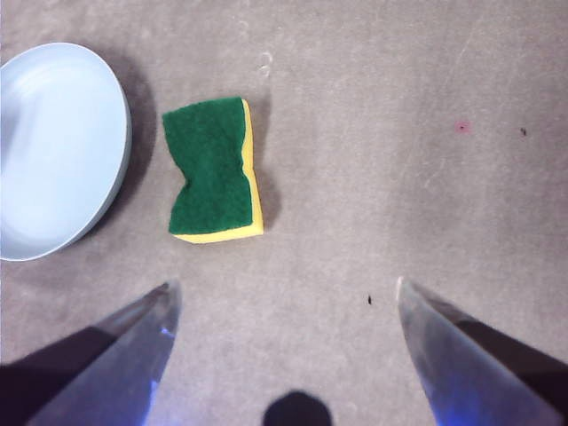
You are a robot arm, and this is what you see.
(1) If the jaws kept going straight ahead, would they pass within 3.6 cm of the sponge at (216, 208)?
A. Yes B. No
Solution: B
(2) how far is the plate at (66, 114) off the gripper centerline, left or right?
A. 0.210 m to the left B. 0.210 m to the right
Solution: A
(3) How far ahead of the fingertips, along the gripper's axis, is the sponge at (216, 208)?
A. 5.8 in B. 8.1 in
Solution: A
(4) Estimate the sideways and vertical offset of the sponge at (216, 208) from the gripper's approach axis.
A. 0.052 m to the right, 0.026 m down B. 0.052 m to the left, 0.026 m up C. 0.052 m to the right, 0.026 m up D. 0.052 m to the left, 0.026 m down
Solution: D
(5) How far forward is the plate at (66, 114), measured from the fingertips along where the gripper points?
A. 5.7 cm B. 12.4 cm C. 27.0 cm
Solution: C
